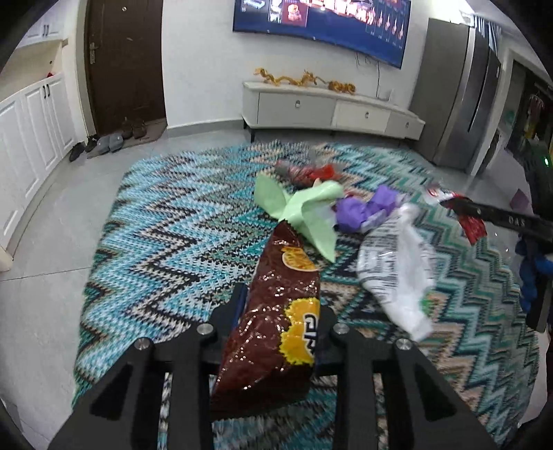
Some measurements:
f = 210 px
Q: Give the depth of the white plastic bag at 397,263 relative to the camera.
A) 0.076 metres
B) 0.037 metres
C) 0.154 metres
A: C
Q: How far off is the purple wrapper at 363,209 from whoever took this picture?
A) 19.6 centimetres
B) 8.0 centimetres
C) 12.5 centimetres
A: A
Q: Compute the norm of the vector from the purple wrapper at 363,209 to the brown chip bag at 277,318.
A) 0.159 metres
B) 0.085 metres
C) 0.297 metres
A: A
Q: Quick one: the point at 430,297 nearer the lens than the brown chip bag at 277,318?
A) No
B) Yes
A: A
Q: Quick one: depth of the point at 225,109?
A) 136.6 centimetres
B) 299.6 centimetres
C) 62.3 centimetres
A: A
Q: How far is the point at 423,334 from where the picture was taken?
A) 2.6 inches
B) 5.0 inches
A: B
